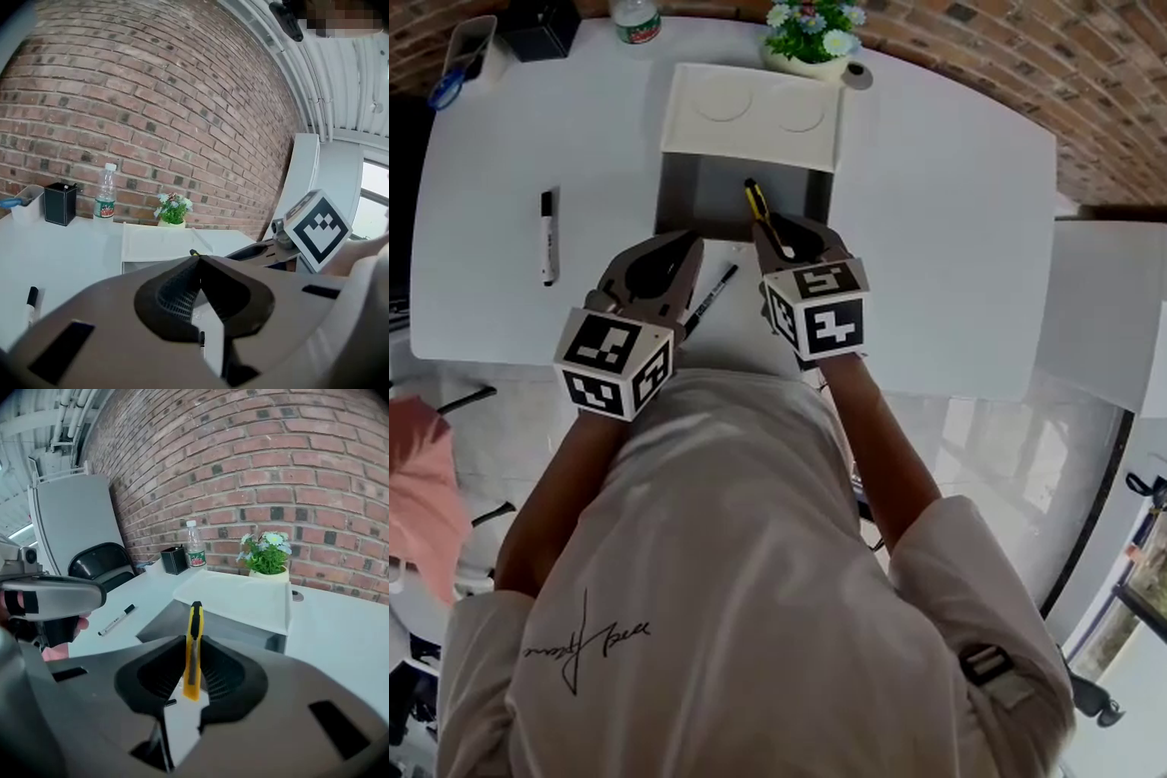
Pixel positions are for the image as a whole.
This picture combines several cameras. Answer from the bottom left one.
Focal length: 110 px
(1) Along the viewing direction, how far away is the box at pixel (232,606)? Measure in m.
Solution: 0.207 m.
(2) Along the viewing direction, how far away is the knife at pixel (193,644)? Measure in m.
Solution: 0.101 m.
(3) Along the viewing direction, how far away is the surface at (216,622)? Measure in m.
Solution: 0.251 m.
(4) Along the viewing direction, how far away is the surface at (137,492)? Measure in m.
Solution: 0.536 m.
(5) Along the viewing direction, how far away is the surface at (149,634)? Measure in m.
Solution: 0.220 m.
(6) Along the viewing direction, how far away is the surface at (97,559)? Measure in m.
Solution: 0.602 m.
